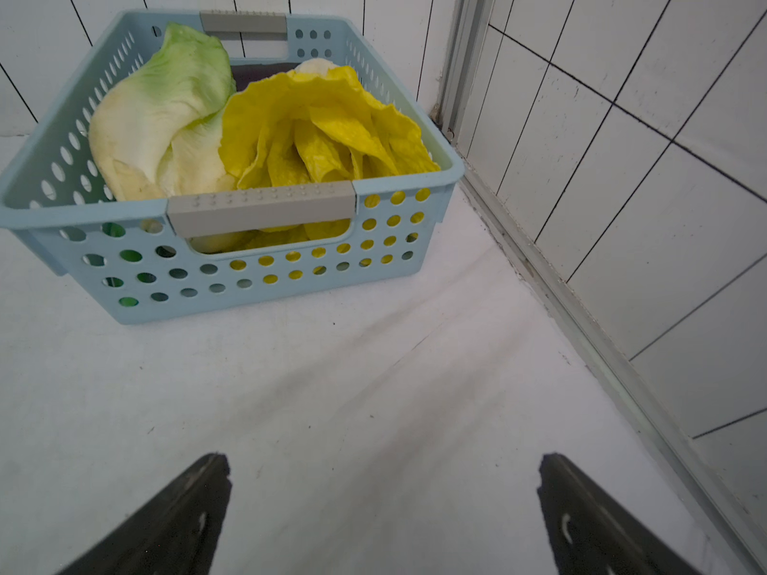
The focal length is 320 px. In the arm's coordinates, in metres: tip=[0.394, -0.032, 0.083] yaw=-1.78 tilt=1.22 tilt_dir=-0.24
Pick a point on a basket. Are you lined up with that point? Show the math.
Basket: at (116, 244)
Going straight down, the gripper lands at: (371, 520)
Error right in the image ≈ -0.118 m
Error up in the image ≈ 0.079 m
Image right, in the arm's axes = (cos(yaw), sin(yaw)) = (cos(-1.78), sin(-1.78)) = (-0.208, -0.978)
Image up, in the arm's axes = (-sin(yaw), cos(yaw)) = (0.978, -0.208)
Move = error right × image right + error up × image up = -0.118 × (-0.208, -0.978) + 0.079 × (0.978, -0.208) = (0.102, 0.099) m
Target = tip + move = (0.394, -0.032) + (0.102, 0.099) = (0.496, 0.067) m
Distance to move = √(0.102² + 0.099²) = 0.142 m
Lined up (within 0.02 m)? 0.142 ≥ 0.02, so no
